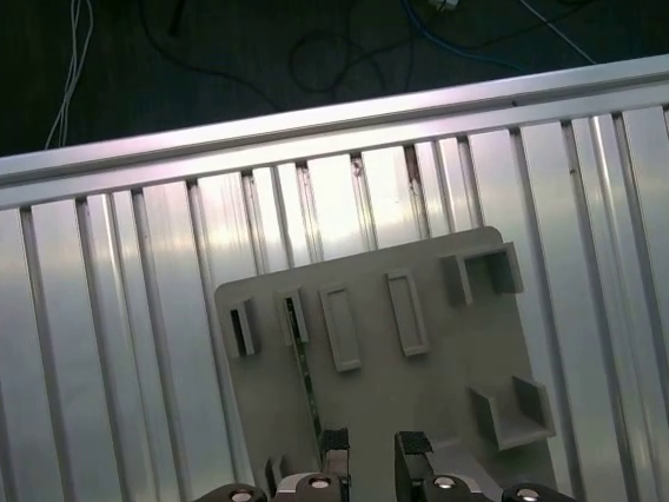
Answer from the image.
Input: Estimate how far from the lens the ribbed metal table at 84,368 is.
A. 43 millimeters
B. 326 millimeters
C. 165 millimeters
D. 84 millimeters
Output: B
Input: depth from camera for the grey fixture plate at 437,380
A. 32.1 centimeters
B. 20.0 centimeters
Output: A
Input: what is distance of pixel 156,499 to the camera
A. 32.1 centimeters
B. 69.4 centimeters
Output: A
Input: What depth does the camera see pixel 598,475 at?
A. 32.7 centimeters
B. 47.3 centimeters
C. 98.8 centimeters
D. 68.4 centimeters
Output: A
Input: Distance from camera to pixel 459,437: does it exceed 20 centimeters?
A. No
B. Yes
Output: B
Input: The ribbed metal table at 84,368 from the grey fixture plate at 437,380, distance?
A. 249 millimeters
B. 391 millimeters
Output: A
